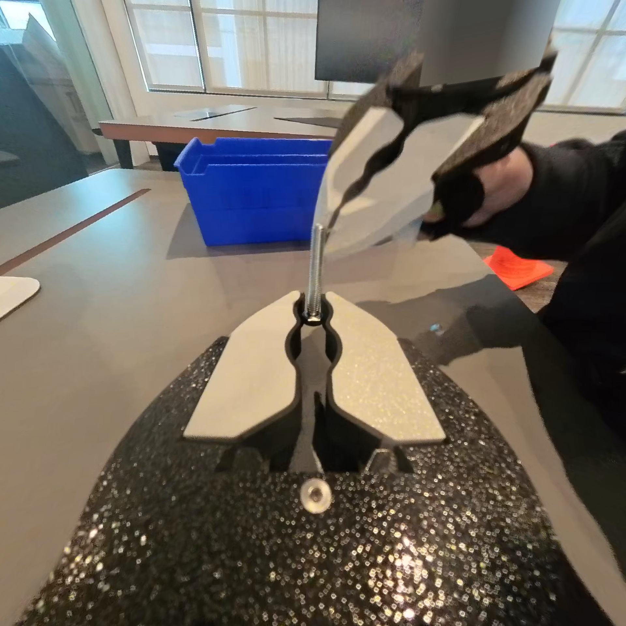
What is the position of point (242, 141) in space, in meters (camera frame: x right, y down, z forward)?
(-0.122, -0.297, 0.453)

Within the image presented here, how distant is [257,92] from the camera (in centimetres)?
321.6

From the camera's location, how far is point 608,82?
3042mm

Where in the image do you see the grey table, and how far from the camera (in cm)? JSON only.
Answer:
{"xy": [101, 321], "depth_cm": 24.2}

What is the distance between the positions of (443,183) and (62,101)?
4.418 metres

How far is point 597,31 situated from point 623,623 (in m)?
5.034

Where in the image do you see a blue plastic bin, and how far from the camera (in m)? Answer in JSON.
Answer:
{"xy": [257, 203], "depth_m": 0.333}

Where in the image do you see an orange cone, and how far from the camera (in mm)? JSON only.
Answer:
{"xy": [518, 267], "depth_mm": 1462}

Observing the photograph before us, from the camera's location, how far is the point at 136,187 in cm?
55.8

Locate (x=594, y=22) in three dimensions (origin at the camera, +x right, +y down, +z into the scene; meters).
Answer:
(2.956, -3.048, 2.757)

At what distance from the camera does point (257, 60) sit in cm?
306.2

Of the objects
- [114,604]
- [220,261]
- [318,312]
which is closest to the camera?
[114,604]

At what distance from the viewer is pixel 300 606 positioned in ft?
0.124

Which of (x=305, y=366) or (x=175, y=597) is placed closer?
(x=175, y=597)

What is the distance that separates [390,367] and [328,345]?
0.030 m

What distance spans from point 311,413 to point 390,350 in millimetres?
112

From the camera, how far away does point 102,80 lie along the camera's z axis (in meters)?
2.971

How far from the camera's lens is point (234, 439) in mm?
63

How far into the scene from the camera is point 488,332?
0.253 meters

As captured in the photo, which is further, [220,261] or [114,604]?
[220,261]
